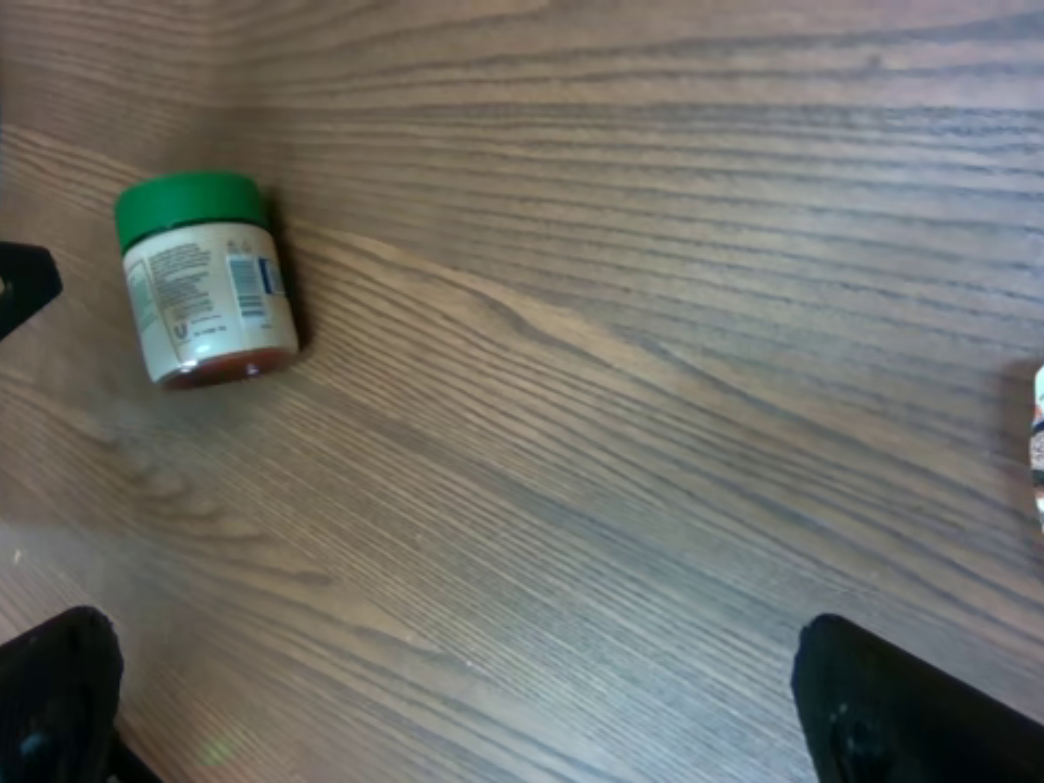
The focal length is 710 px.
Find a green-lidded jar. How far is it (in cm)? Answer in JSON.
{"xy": [214, 318], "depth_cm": 29.1}
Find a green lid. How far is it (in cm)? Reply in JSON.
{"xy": [199, 196], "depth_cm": 30.0}
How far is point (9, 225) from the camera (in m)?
0.476
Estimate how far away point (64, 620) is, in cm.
8.6
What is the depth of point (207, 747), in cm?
41.9
